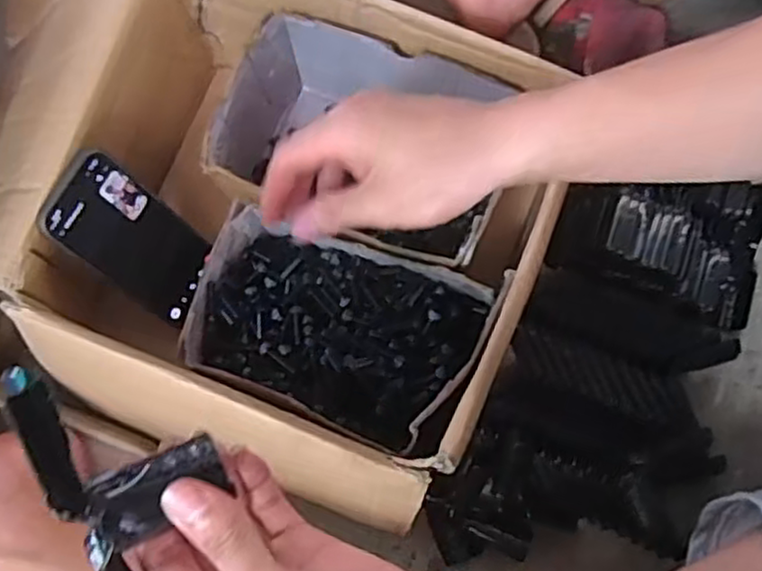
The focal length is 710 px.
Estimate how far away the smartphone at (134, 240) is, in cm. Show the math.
Edge pixels: (59, 184), (195, 288)
Actual span across the line of sight ≈ 12.7 cm
Span in pixels = sqrt((195 - 59)^2 + (288 - 184)^2) = 171 px
Distance from the camera = focal length * actual span / span in pixels = 710 * 12.7 / 171 = 52.7 cm
